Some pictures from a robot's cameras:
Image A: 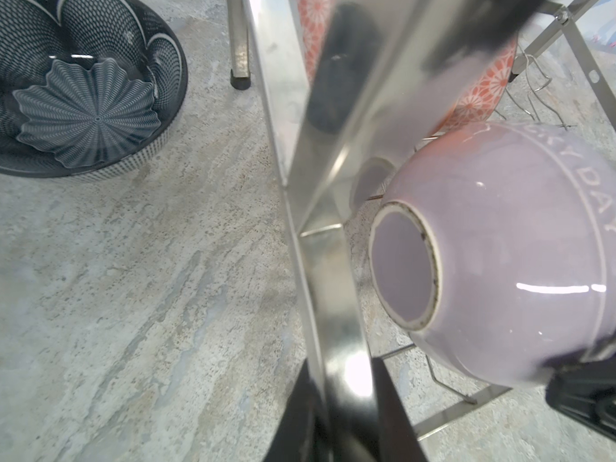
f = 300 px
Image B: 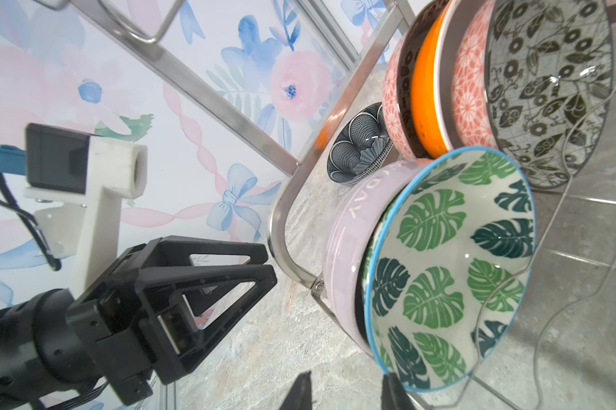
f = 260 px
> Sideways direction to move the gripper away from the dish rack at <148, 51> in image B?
right
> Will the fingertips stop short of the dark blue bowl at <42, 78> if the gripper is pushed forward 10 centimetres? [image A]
yes
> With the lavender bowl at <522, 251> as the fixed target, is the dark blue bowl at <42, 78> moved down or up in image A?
down
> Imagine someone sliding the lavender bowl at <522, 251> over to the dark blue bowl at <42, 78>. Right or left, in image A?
left
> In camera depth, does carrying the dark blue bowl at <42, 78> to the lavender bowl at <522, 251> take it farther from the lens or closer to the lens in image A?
closer
